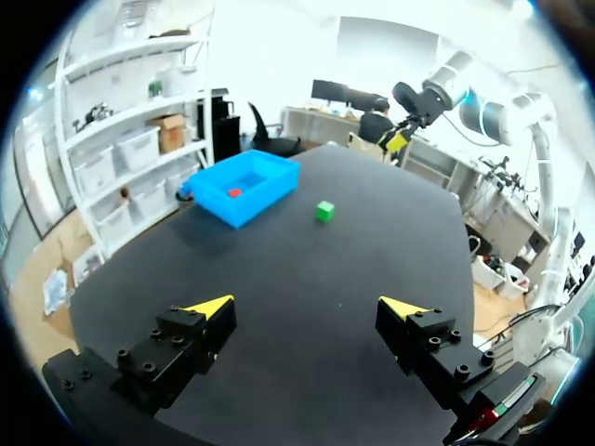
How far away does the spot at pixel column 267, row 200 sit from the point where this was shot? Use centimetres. 43.1 centimetres
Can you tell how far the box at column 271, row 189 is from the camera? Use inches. 16.7 inches
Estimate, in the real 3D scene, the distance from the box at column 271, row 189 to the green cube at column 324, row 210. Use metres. 0.128 metres
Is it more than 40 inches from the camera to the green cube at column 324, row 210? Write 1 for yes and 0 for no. 0
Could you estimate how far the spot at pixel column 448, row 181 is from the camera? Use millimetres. 2199 millimetres
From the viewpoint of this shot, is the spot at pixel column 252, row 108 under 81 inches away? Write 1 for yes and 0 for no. 1
